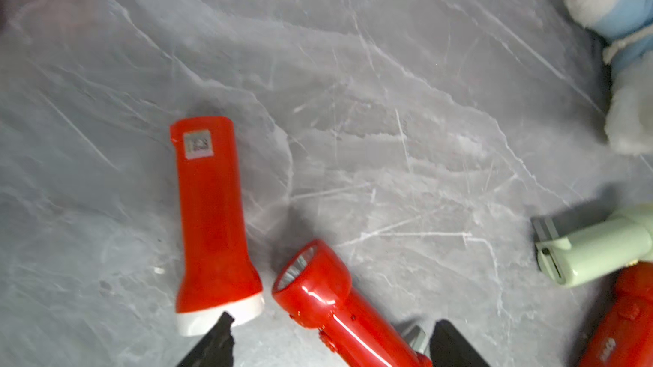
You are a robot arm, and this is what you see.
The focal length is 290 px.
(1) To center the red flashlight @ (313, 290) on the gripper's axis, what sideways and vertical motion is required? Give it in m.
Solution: 0.015 m to the left, 0.045 m down
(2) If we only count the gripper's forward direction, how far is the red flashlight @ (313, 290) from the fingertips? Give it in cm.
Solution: 5.8 cm
